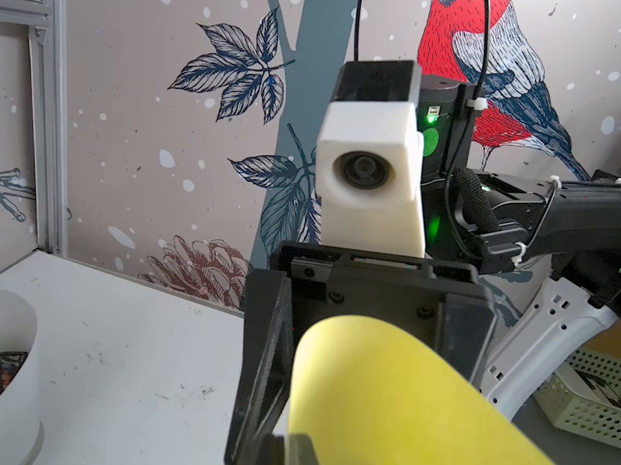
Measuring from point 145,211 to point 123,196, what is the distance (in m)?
0.05

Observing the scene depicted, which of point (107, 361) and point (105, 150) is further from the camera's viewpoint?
point (105, 150)

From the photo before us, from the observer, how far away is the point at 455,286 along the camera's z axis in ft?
0.54

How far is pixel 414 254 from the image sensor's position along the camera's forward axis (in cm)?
18.2

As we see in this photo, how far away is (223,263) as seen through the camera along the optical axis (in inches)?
30.87

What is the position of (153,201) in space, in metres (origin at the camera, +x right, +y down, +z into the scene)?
(-0.323, -0.060, 0.740)

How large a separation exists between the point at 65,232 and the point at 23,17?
1.307ft

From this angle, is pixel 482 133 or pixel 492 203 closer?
pixel 492 203

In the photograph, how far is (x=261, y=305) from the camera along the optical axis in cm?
16.2

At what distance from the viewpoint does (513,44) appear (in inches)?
23.72

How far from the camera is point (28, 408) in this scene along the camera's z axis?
36.3 cm

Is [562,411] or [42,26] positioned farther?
[562,411]

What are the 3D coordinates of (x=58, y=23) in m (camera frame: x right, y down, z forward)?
(-0.432, -0.336, 0.616)

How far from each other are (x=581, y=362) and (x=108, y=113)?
113.4 centimetres

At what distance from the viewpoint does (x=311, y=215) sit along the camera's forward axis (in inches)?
28.80

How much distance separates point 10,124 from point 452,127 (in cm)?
76.3

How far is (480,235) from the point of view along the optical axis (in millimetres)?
253
